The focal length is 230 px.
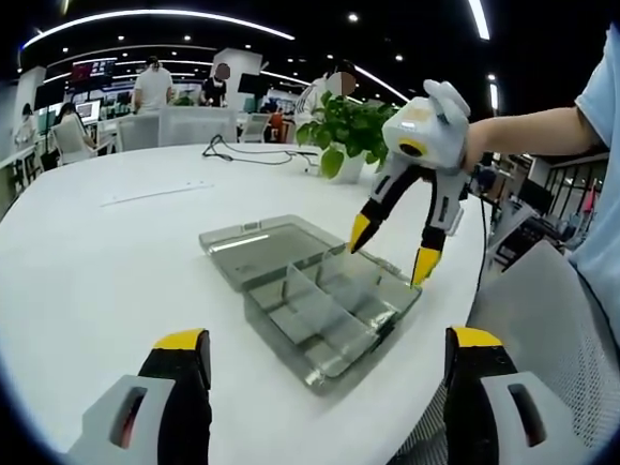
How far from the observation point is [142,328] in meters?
0.162

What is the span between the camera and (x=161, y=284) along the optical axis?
0.714 feet

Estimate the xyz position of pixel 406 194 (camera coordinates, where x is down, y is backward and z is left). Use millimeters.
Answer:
(-148, -811, -372)

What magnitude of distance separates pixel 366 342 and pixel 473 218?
91.1 centimetres

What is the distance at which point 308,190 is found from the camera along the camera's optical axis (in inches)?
23.62

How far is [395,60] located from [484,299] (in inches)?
197.19

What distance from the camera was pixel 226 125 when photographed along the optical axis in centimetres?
107.6

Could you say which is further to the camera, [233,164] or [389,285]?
[233,164]

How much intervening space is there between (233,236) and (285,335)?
0.573ft

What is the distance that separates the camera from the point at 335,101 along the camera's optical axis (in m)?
0.644

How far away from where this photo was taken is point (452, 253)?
0.435 m

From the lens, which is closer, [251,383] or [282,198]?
[251,383]

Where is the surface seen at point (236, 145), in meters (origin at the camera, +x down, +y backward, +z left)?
(-0.429, -1.018, 0.370)

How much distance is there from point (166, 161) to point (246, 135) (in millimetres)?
2365

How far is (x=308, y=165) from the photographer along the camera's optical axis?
33.62 inches

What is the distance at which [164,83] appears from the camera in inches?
58.07

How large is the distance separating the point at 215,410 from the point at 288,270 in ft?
0.494

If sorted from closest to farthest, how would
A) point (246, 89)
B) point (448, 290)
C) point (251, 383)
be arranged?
point (251, 383) < point (448, 290) < point (246, 89)

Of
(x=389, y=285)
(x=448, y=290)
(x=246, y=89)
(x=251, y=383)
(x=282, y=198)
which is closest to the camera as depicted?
(x=251, y=383)

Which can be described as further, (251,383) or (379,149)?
(379,149)

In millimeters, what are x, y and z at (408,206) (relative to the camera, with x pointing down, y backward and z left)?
(-85, -672, -314)

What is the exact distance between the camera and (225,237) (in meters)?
0.282

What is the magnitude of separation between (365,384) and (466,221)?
77.8 centimetres
